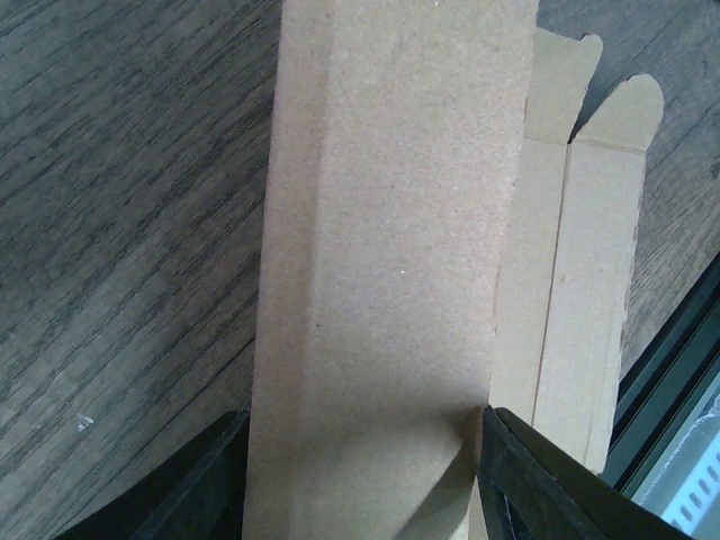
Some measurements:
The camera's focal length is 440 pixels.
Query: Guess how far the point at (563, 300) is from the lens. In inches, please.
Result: The depth is 8.2 inches.
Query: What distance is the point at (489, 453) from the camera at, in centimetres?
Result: About 8.4 centimetres from the camera.
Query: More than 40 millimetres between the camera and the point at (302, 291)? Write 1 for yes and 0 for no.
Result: 1
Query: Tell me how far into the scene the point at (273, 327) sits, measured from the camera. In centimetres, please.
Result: 7.1 centimetres or so.
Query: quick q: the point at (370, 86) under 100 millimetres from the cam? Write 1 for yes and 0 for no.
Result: 1
